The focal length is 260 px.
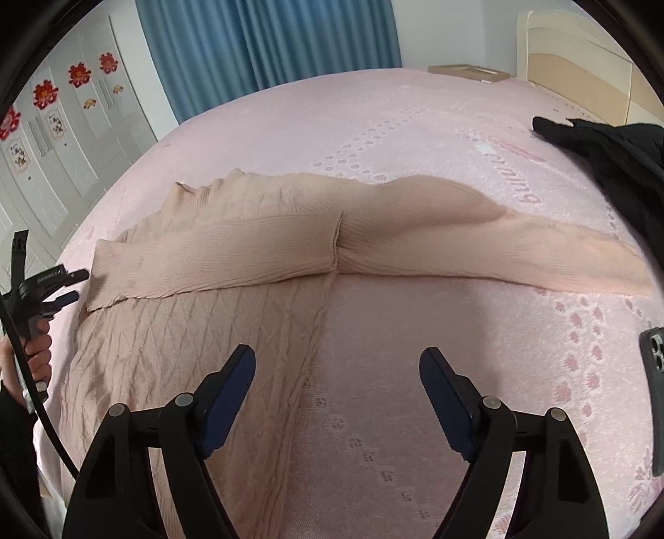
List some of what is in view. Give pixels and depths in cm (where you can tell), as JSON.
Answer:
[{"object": "phone", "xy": [656, 390]}, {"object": "pink bed", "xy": [415, 125], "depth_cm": 39.1}, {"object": "sweater", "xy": [199, 332], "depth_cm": 18.7}]

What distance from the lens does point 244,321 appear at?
0.187 meters

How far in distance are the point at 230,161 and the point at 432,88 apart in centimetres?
65.6

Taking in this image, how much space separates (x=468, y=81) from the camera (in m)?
0.703

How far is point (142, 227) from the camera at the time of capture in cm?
32.6

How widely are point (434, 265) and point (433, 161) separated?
0.188 m

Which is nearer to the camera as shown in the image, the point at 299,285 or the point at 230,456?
the point at 230,456

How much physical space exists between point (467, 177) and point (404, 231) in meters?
0.138

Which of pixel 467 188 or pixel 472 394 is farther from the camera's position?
pixel 467 188

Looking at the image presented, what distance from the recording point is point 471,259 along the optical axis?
0.636 feet

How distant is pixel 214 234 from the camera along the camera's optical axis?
241 millimetres

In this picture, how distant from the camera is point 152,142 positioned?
1.700m

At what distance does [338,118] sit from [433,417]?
54.6 cm

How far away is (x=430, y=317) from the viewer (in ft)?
0.557

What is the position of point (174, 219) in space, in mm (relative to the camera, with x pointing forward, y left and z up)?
(301, 229, 87)

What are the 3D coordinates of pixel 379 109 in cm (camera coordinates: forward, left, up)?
(47.7, -9.4, 38.7)

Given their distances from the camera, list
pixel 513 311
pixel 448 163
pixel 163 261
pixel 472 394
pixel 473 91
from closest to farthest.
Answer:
pixel 472 394, pixel 513 311, pixel 163 261, pixel 448 163, pixel 473 91

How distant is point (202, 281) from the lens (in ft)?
0.703
